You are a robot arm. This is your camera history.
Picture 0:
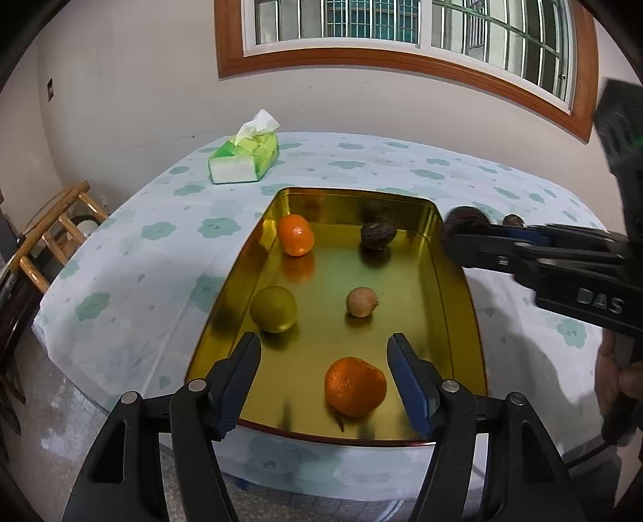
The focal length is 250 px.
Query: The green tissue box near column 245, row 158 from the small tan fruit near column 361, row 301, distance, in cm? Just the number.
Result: 31.6
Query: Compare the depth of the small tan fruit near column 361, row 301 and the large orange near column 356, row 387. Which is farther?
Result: small tan fruit
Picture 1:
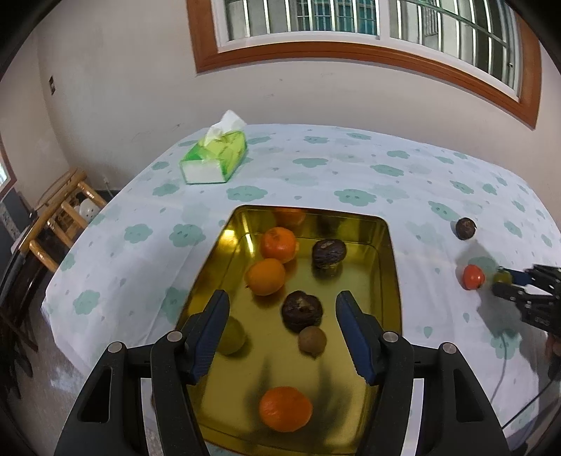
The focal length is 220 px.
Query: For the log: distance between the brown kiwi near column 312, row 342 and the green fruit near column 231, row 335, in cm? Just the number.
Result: 6.8
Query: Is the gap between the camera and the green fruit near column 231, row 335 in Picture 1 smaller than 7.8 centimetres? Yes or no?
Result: no
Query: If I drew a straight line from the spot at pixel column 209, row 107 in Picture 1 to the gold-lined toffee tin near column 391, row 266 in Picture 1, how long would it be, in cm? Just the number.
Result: 96.9
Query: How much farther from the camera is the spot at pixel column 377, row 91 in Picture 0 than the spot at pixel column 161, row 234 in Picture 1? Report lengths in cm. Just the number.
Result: 35.2
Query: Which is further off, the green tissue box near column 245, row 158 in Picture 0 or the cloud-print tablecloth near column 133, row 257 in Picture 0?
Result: green tissue box
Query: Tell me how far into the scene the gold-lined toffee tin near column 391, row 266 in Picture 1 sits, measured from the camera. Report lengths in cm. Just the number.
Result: 18.7
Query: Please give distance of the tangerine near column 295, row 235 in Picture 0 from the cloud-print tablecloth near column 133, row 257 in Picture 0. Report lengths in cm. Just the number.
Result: 23.5
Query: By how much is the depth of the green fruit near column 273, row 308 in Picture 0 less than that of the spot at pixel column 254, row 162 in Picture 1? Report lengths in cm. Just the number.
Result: 25.1
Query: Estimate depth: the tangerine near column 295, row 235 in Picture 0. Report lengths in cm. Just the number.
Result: 23.1
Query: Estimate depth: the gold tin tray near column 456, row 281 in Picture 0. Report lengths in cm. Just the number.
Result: 18.1
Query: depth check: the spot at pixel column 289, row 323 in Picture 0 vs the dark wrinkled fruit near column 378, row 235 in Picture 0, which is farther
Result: dark wrinkled fruit near column 378, row 235 in Picture 0
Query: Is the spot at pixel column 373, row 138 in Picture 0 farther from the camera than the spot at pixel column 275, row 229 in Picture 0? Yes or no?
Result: yes
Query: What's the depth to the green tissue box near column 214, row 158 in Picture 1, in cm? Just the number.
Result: 35.3
